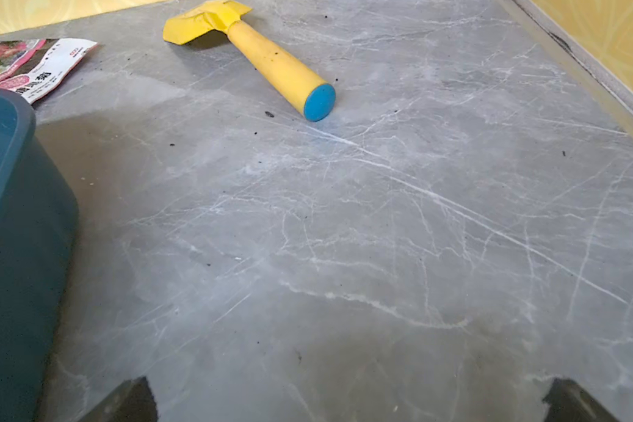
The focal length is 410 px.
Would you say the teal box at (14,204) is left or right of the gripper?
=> left
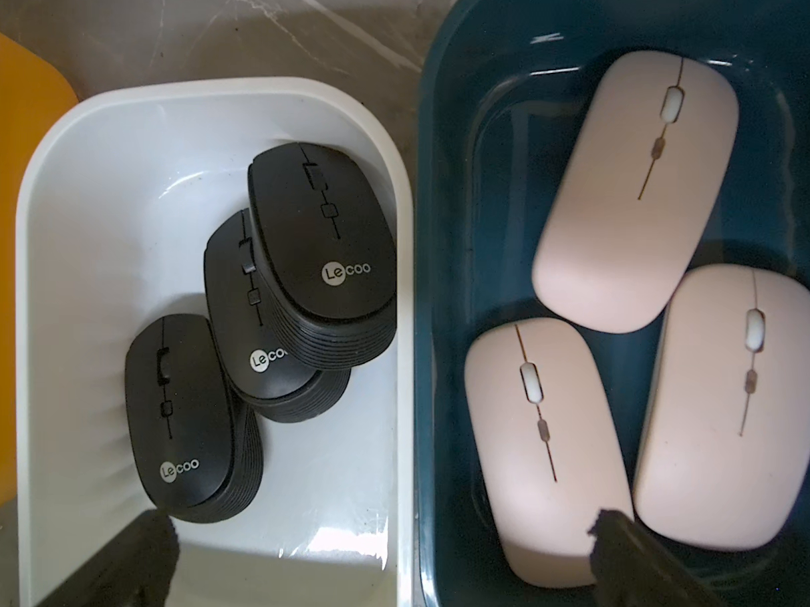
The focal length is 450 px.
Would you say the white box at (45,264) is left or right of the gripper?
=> left
